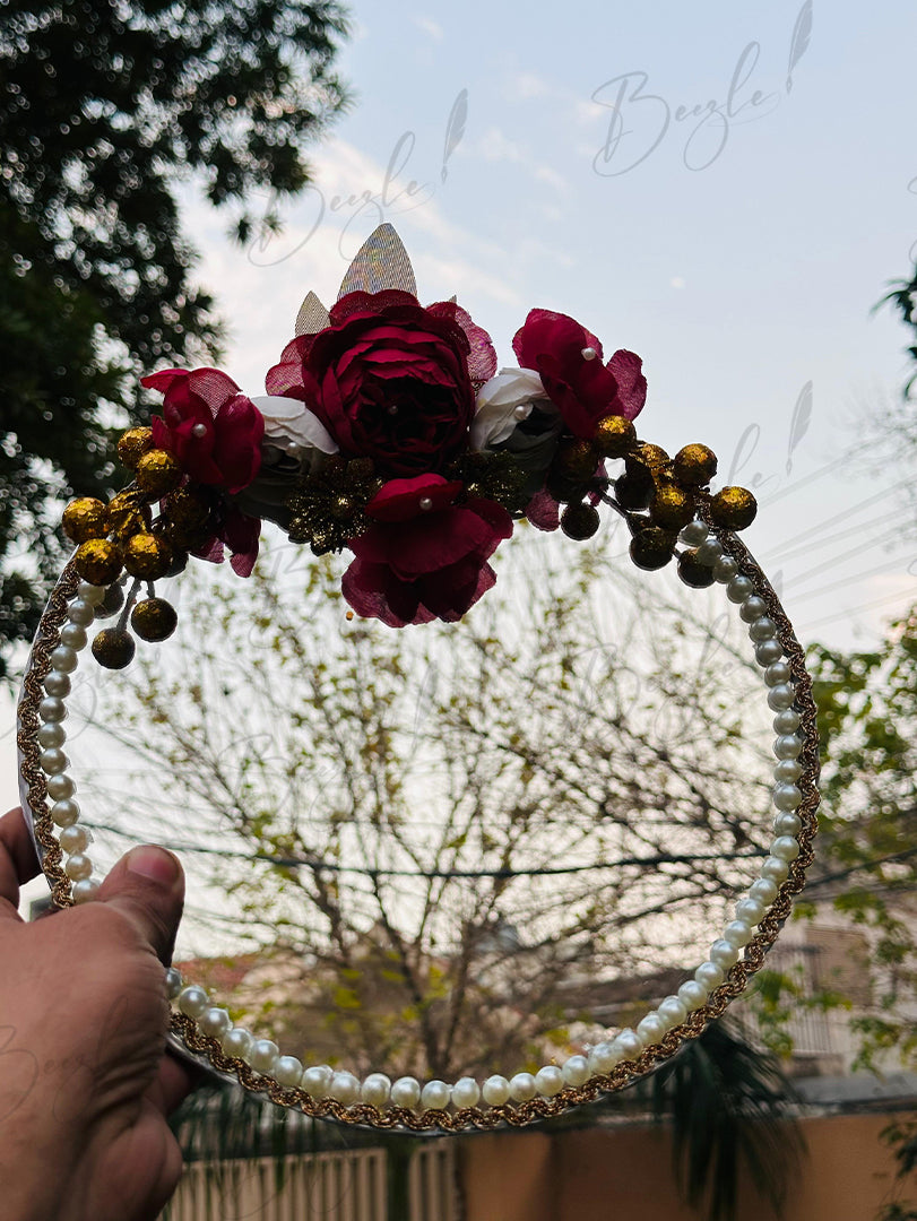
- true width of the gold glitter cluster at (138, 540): 4.2 cm
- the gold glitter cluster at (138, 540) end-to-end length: 7.2 cm
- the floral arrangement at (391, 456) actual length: 19.5 cm
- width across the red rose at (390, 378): 5.8 cm
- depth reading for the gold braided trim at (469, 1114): 51.0 cm
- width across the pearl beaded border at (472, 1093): 23.3 cm
